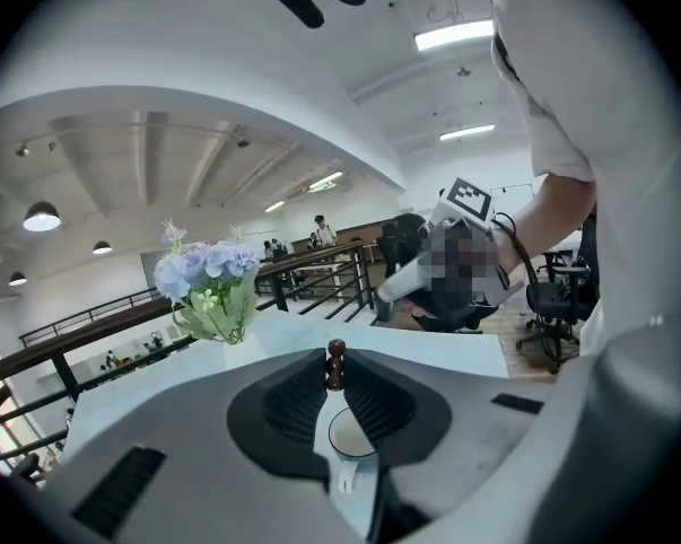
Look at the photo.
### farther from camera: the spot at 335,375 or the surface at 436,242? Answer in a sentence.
Of the spot at 335,375 and the surface at 436,242, the camera is farther from the surface at 436,242.

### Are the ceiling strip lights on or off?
On

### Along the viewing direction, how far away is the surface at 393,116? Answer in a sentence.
The range from the camera to the surface at 393,116 is 2.75 m.

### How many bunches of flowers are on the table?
One

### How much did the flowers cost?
The photo can't show what the flowers cost.

